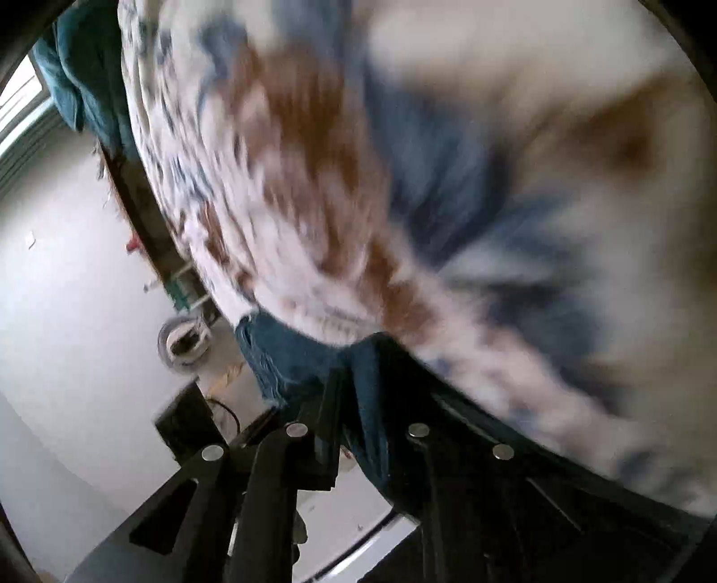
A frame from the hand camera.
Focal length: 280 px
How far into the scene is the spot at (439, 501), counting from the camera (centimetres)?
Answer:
Around 4.6 centimetres.
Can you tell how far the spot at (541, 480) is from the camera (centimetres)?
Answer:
Around 4.7 centimetres.
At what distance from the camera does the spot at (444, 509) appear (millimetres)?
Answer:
Around 44 millimetres.
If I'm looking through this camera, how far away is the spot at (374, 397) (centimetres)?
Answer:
Around 8.9 centimetres.
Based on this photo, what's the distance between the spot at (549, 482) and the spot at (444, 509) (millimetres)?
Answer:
Around 30 millimetres.
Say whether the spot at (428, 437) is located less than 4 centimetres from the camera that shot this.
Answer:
Nope.
